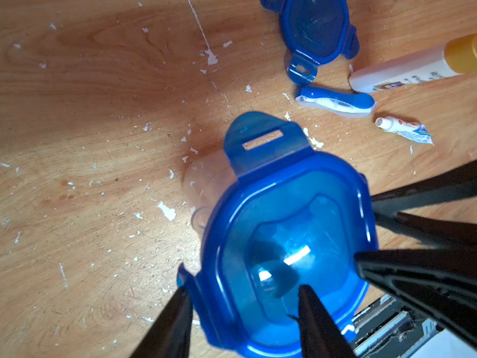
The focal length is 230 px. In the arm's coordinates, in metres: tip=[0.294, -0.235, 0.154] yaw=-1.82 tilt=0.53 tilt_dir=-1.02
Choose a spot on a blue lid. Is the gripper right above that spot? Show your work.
Blue lid: at (286, 238)
Where the gripper would land: (245, 297)
Error right in the image ~ 0.017 m
Error up in the image ~ 0.023 m
Image right, in the arm's axes = (cos(yaw), sin(yaw)) = (cos(-1.82), sin(-1.82)) = (-0.247, -0.969)
Image up, in the arm's axes = (-sin(yaw), cos(yaw)) = (0.969, -0.247)
Move = error right * image right + error up * image up = 0.017 * (-0.247, -0.969) + 0.023 * (0.969, -0.247) = (0.018, -0.022) m
New position = tip + move = (0.294, -0.235) + (0.018, -0.022) = (0.312, -0.257) m
Distance to move = sqrt(0.018**2 + (-0.022)**2) = 0.028 m
Lined up (within 0.02 m)? 0.028 >= 0.02, so no
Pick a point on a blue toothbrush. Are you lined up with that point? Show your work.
Blue toothbrush: at (337, 101)
Where the gripper would land: (245, 297)
Error right in the image ~ 0.158 m
Error up in the image ~ 0.101 m
Image right, in the arm's axes = (cos(yaw), sin(yaw)) = (cos(-1.82), sin(-1.82)) = (-0.247, -0.969)
Image up, in the arm's axes = (-sin(yaw), cos(yaw)) = (0.969, -0.247)
Move = error right * image right + error up * image up = 0.158 * (-0.247, -0.969) + 0.101 * (0.969, -0.247) = (0.059, -0.178) m
New position = tip + move = (0.294, -0.235) + (0.059, -0.178) = (0.353, -0.413) m
Distance to move = sqrt(0.059**2 + (-0.178)**2) = 0.188 m
Lined up (within 0.02 m)? 0.188 >= 0.02, so no
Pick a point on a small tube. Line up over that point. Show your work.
Small tube: at (404, 131)
Where the gripper would land: (245, 297)
Error right in the image ~ 0.266 m
Error up in the image ~ 0.072 m
Image right, in the arm's axes = (cos(yaw), sin(yaw)) = (cos(-1.82), sin(-1.82)) = (-0.247, -0.969)
Image up, in the arm's axes = (-sin(yaw), cos(yaw)) = (0.969, -0.247)
Move = error right * image right + error up * image up = 0.266 * (-0.247, -0.969) + 0.072 * (0.969, -0.247) = (0.004, -0.276) m
New position = tip + move = (0.294, -0.235) + (0.004, -0.276) = (0.298, -0.511) m
Distance to move = sqrt(0.004**2 + (-0.276)**2) = 0.276 m
Lined up to begin with (within 0.02 m)? 0.276 >= 0.02, so no
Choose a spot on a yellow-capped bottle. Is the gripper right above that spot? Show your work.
Yellow-capped bottle: at (422, 62)
Where the gripper would land: (245, 297)
Error right in the image ~ 0.185 m
Error up in the image ~ 0.122 m
Image right, in the arm's axes = (cos(yaw), sin(yaw)) = (cos(-1.82), sin(-1.82)) = (-0.247, -0.969)
Image up, in the arm's axes = (-sin(yaw), cos(yaw)) = (0.969, -0.247)
Move = error right * image right + error up * image up = 0.185 * (-0.247, -0.969) + 0.122 * (0.969, -0.247) = (0.073, -0.209) m
New position = tip + move = (0.294, -0.235) + (0.073, -0.209) = (0.367, -0.444) m
Distance to move = sqrt(0.073**2 + (-0.209)**2) = 0.221 m
Lined up (within 0.02 m)? 0.221 >= 0.02, so no
